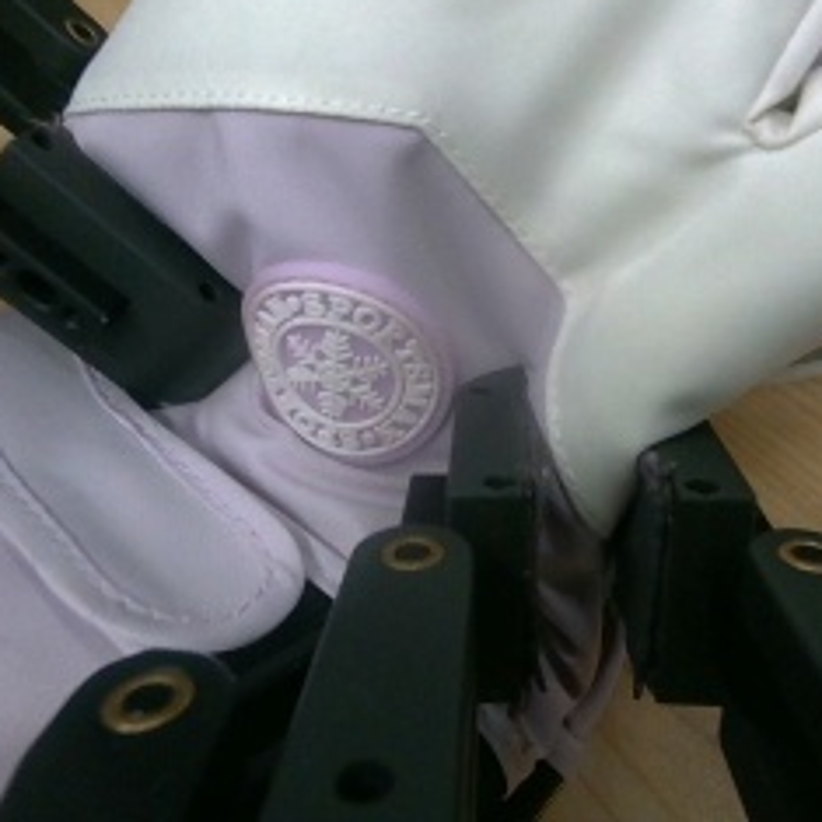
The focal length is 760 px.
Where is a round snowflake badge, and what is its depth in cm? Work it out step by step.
Location: (344, 365)
Edge pixels: (260, 370), (449, 370)
Apparent size = 449 - 260 = 189 px
Actual size ~ 2.3 cm
Distance = focal length * actual size / apparent size = 760 * 2.3 / 189 = 9.2 cm
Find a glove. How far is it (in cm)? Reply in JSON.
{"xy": [575, 456], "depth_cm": 8.5}
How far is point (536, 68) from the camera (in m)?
0.07
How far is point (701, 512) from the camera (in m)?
0.07
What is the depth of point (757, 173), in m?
0.07
